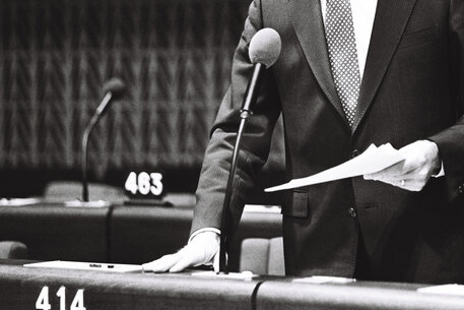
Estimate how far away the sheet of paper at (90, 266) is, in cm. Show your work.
Edges: (25, 264), (142, 270)
Actual size ~ 23.1 cm
Apparent size = sqrt((142 - 25)**2 + (270 - 264)**2) = 117 px
Focal length ~ 2170 px
Distance from the camera = focal length * actual size / apparent size = 2170 * 23.1 / 117 = 428.4 cm
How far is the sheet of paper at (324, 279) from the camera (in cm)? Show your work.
Edges: (292, 279), (355, 280)
Actual size ~ 11.4 cm
Apparent size = sqrt((355 - 292)**2 + (280 - 279)**2) = 63 px
Distance from the camera = focal length * actual size / apparent size = 2170 * 11.4 / 63 = 392.7 cm
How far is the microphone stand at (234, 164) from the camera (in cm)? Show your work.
Edges: (259, 61), (219, 270)
Actual size ~ 39.9 cm
Apparent size = sqrt((259 - 219)**2 + (270 - 61)**2) = 213 px
Distance from the camera = focal length * actual size / apparent size = 2170 * 39.9 / 213 = 406.5 cm
